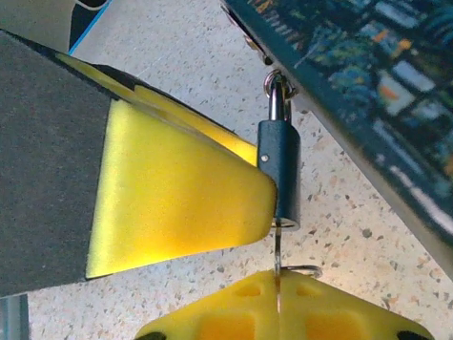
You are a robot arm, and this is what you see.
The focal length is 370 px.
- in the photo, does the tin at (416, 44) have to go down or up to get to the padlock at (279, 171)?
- down
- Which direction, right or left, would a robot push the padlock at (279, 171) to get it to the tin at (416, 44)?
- right
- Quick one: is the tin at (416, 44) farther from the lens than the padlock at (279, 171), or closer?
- closer
